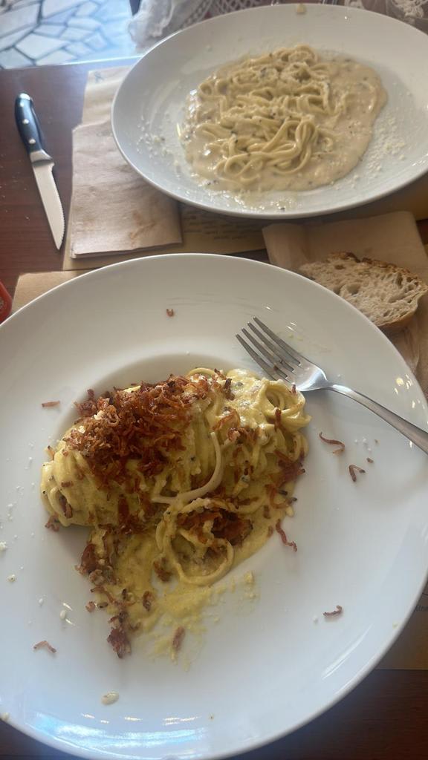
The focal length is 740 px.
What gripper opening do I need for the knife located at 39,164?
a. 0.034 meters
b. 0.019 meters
b
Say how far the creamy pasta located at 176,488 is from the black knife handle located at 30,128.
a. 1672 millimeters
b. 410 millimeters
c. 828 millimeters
b
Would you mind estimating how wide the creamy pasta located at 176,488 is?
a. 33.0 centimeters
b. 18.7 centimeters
b
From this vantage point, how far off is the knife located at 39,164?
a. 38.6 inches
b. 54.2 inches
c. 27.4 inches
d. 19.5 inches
c
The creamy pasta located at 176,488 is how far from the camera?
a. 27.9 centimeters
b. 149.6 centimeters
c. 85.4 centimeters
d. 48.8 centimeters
d
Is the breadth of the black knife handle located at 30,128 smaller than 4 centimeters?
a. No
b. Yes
b
